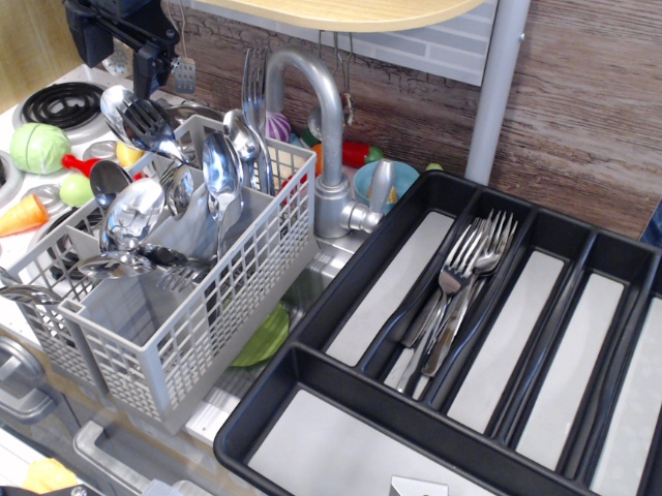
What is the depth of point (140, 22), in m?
0.429
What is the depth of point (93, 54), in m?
0.482
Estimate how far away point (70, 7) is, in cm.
44.5
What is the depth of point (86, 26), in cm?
45.7
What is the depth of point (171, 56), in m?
0.440
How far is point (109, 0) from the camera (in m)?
0.419
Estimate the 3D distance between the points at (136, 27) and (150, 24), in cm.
1.0
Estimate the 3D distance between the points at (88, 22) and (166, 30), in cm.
7.1
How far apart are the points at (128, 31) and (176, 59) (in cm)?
4.1
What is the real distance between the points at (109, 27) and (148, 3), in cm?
3.5
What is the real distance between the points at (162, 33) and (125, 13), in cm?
2.8
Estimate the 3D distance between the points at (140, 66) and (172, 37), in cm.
3.6
